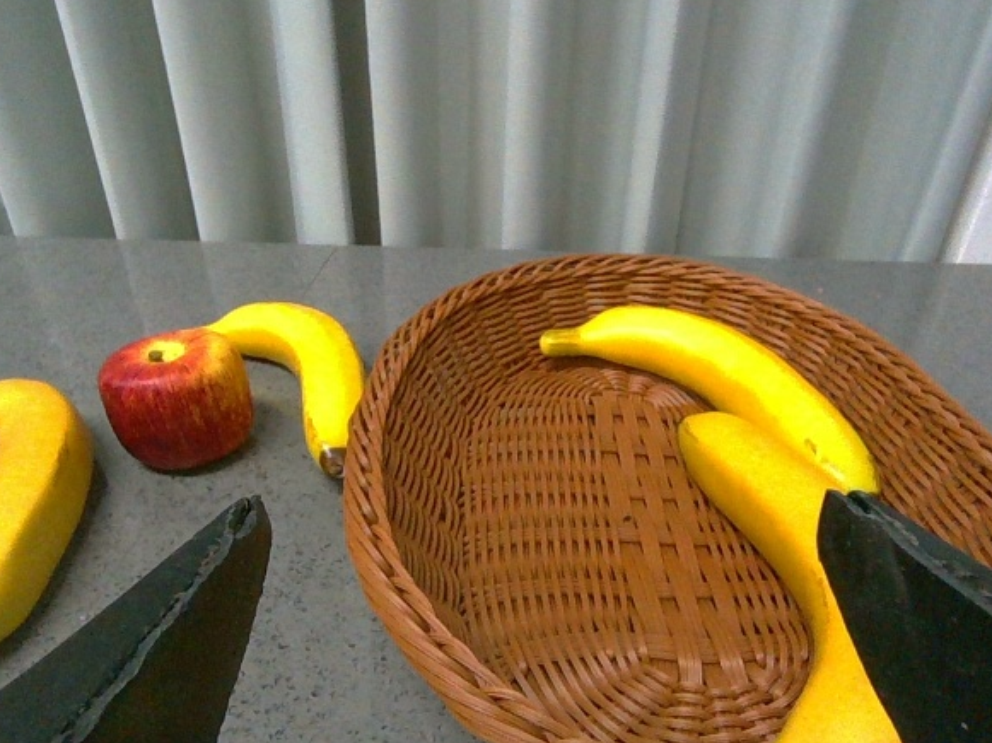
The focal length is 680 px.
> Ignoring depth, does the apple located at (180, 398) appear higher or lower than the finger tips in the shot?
The apple located at (180, 398) is higher in the shot.
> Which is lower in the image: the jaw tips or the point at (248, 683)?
The point at (248, 683) is lower in the image.
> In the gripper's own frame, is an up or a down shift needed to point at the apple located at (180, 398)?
Move the gripper down.
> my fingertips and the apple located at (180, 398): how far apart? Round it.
Around 27 centimeters, I'd say.
